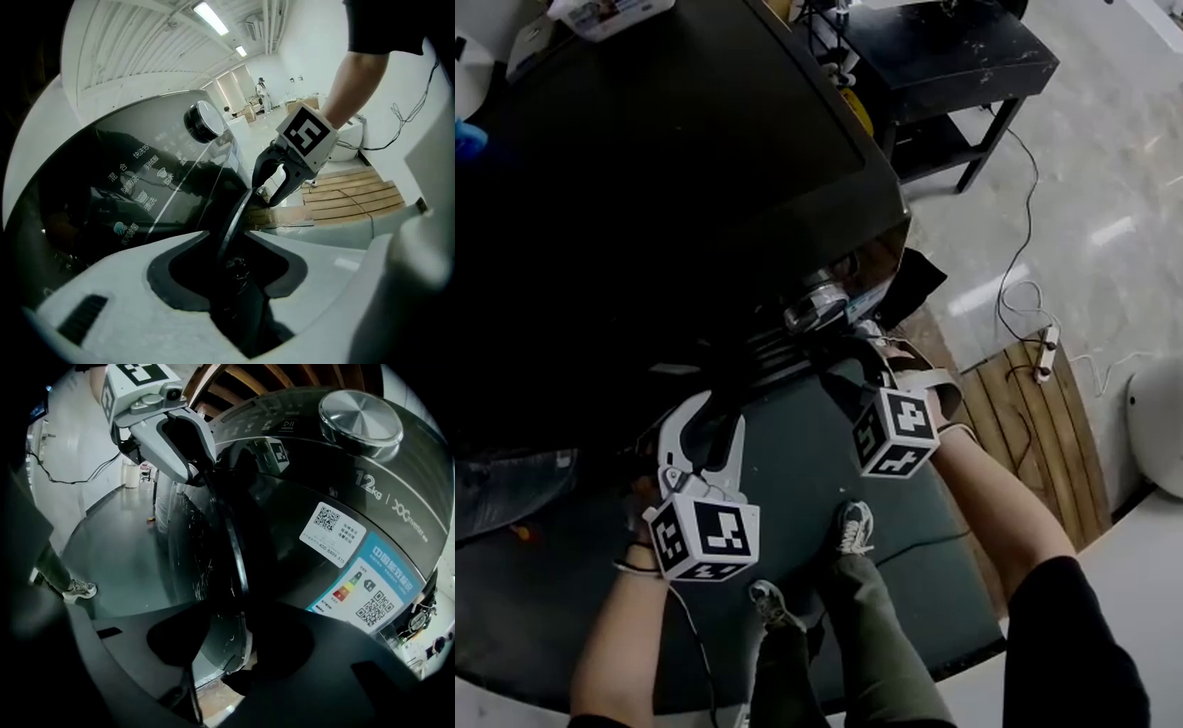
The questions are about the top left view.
<question>I want the one farther from the camera, the lit control panel at pixel (143, 185) or pixel (292, 185). Answer in a sentence.</question>
<answer>As for the lit control panel at pixel (143, 185) and pixel (292, 185), the farther away is pixel (292, 185).</answer>
<question>Could you estimate how far pixel (236, 122) is from the camera? Round it. Tell me briefly.</question>
<answer>Pixel (236, 122) sits 108in from the camera.</answer>
<question>What's the distance from my viewpoint to pixel (321, 239)? Round it. Tell me briefly.</question>
<answer>The camera depth at pixel (321, 239) is 20in.</answer>
<question>How far is pixel (265, 100) from where the picture was taken? Round it. Answer in a sentence.</question>
<answer>Seen from the camera, pixel (265, 100) lies at a depth of 147in.</answer>
